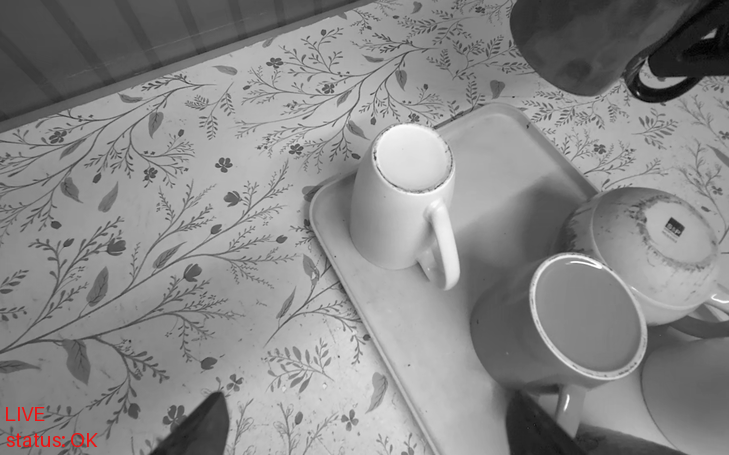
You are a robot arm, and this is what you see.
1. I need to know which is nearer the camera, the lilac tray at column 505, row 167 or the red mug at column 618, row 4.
The red mug.
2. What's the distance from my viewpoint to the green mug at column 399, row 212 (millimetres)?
226 mm.
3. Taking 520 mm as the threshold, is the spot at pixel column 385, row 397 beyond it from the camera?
No.
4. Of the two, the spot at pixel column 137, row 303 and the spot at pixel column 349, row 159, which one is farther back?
The spot at pixel column 349, row 159.
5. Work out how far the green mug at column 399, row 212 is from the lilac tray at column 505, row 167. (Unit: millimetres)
187 mm.
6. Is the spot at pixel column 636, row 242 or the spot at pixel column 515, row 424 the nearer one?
The spot at pixel column 515, row 424.
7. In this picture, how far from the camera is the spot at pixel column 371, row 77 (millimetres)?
400 mm.
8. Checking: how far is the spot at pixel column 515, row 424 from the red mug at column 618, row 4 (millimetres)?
206 mm.
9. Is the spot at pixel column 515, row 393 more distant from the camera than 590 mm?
No.
